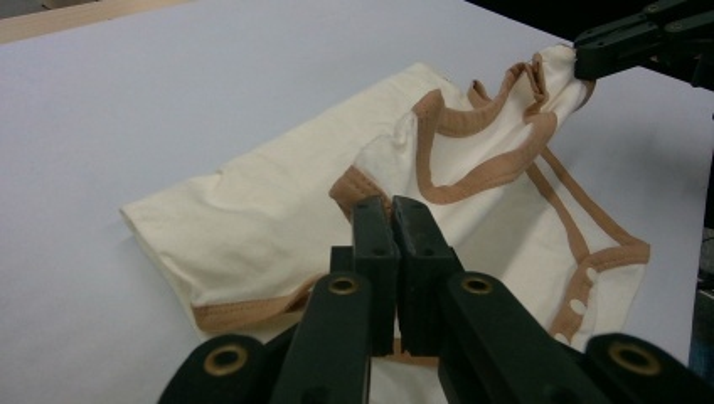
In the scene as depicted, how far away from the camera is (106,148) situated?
0.757ft

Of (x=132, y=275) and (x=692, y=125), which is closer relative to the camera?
(x=132, y=275)

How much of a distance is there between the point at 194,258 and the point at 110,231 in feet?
0.161

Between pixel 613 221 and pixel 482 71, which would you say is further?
pixel 482 71

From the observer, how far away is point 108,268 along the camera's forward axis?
0.584ft

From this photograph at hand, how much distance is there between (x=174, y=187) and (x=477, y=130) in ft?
0.585

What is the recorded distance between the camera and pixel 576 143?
312mm

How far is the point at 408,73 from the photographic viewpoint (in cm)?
35.1

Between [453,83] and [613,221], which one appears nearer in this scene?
[613,221]

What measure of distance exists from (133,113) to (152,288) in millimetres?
146

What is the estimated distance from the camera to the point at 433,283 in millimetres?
76

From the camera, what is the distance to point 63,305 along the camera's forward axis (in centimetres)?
16.3

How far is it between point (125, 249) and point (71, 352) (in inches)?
2.04

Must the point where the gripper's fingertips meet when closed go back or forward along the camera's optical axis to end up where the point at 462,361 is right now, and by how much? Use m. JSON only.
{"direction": "back", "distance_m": 0.047}

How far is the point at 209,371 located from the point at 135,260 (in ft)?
0.517

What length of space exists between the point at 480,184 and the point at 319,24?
0.298 metres

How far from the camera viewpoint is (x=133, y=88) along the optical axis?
0.276 meters

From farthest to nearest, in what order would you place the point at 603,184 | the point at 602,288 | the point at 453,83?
the point at 453,83 → the point at 603,184 → the point at 602,288

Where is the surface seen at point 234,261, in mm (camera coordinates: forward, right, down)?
(190, -62, 31)

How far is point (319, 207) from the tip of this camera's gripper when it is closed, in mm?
114

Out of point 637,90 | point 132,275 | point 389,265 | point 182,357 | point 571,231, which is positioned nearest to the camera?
point 389,265

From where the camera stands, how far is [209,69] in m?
0.308

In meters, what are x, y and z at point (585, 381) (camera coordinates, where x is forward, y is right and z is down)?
(0.047, 0.030, 0.023)

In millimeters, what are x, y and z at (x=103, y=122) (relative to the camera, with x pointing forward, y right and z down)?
(247, -171, -54)

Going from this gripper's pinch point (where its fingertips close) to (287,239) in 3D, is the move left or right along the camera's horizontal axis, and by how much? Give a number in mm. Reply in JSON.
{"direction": "left", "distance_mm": 48}

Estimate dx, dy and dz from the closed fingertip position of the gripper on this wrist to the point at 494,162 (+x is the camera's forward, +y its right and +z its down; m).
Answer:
(0.078, 0.062, -0.027)

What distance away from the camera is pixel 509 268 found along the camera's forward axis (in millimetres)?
209
